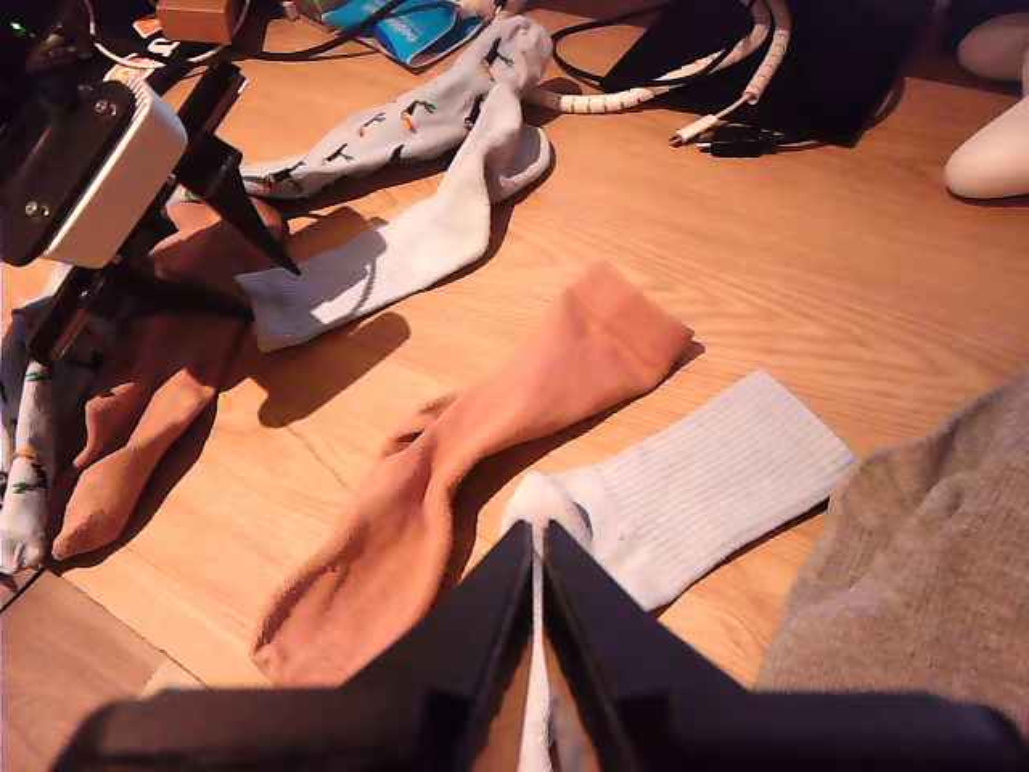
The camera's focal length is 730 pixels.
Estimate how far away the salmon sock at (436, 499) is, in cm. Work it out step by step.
Actual size ≈ 24.1 cm
Endpoints: (262, 671), (642, 296)
Size in the image = √((642 - 262)² + (671 - 296)²) = 534 px
Depth = focal length × actual size / size in the image = 730 × 24.1 / 534 = 32.9 cm
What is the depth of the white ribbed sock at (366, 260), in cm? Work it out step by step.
Actual size ≈ 23.0 cm
Endpoints: (257, 342), (541, 131)
Size in the image = √((541 - 257)² + (342 - 131)²) = 354 px
Depth = focal length × actual size / size in the image = 730 × 23.0 / 354 = 47.4 cm
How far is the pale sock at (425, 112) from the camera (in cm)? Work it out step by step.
Actual size ≈ 20.1 cm
Endpoints: (280, 197), (548, 41)
Size in the image = √((548 - 280)² + (197 - 41)²) = 310 px
Depth = focal length × actual size / size in the image = 730 × 20.1 / 310 = 47.3 cm
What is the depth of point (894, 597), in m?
0.260
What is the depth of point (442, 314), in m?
0.419
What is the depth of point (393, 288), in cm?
43.1
